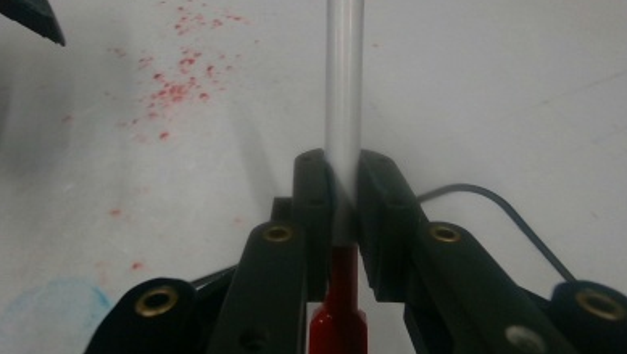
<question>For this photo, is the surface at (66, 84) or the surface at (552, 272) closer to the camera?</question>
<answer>the surface at (552, 272)</answer>
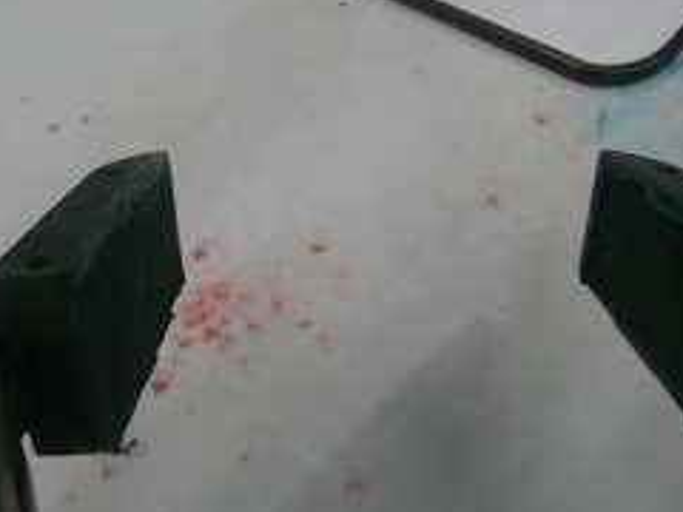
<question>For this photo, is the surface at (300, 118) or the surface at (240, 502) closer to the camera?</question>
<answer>the surface at (240, 502)</answer>
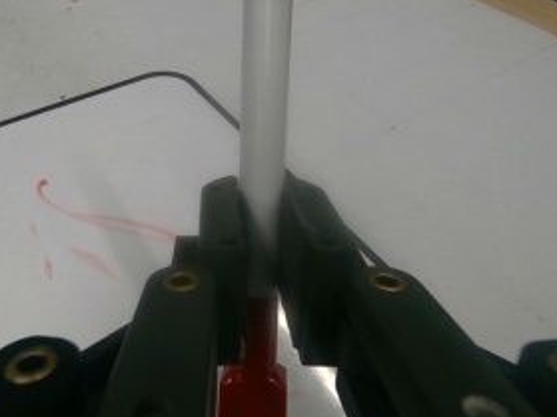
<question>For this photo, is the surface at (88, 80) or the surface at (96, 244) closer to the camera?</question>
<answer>the surface at (96, 244)</answer>
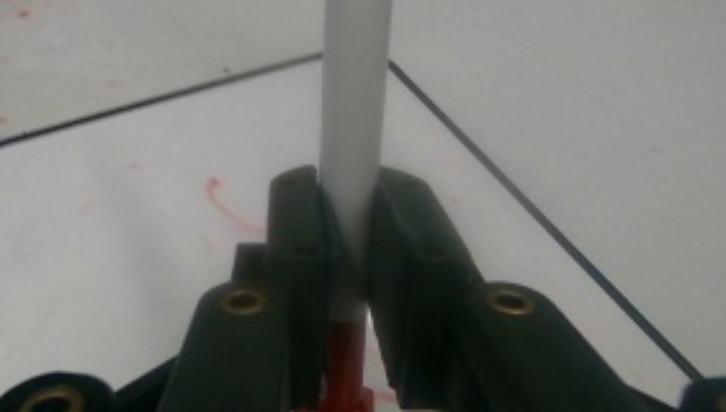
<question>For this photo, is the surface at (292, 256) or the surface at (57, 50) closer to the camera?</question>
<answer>the surface at (292, 256)</answer>
